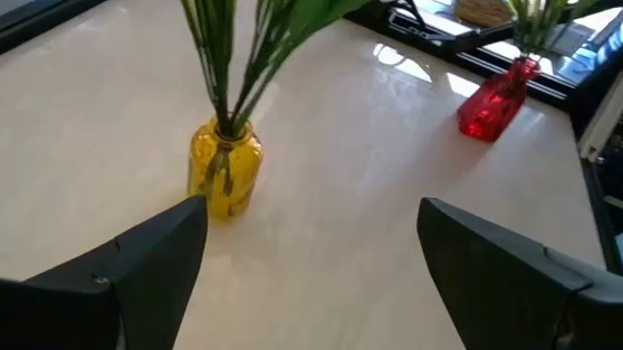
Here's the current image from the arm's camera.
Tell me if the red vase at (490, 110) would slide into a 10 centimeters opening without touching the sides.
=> Yep
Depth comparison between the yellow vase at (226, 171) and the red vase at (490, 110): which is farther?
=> The red vase
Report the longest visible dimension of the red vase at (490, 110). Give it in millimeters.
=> 127 millimeters
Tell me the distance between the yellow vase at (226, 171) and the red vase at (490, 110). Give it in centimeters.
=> 38.6 centimeters
